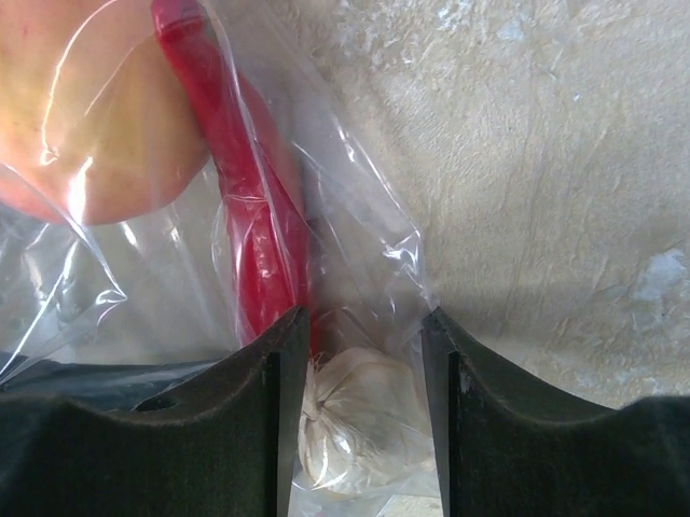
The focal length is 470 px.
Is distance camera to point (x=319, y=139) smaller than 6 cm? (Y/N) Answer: N
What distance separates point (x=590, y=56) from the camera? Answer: Somewhere near 10.0 cm.
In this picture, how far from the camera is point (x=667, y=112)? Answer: Looks like 9.7 cm.
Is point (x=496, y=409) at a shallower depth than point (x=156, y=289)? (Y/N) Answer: Y
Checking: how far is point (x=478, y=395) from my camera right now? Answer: That's 7.7 cm.
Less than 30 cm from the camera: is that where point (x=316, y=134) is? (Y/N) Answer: Y
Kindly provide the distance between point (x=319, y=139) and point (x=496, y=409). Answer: Just about 9.8 cm.
